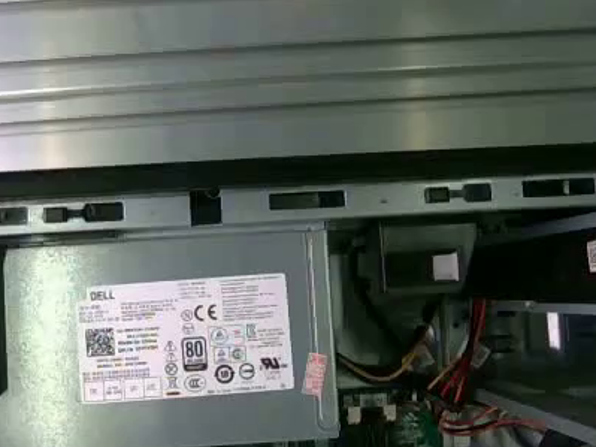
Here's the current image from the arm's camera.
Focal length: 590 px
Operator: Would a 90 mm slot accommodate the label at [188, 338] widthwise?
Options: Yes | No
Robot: Yes
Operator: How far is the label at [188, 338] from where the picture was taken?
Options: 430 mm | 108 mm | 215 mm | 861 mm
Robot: 215 mm
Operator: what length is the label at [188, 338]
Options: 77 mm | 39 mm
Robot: 77 mm
